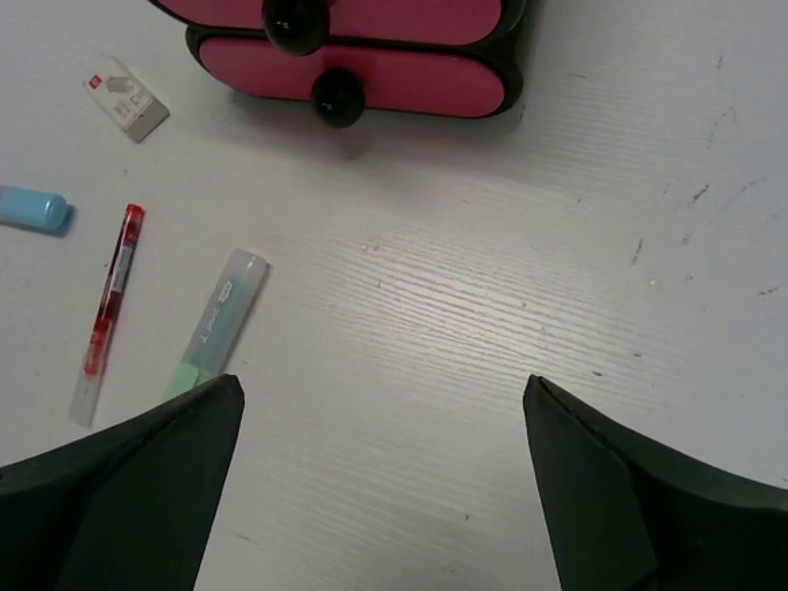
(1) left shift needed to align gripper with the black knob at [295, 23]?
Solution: yes
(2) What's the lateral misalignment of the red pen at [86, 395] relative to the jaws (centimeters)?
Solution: 19.3 cm left
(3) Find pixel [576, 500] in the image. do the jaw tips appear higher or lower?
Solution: higher
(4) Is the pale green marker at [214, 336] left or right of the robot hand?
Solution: left
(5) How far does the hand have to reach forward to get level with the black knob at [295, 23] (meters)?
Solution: 0.167 m
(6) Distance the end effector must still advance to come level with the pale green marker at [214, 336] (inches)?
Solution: 4.2 in
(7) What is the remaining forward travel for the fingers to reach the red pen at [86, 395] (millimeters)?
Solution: 91 mm
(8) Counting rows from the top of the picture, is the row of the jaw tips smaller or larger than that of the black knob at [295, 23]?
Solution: larger
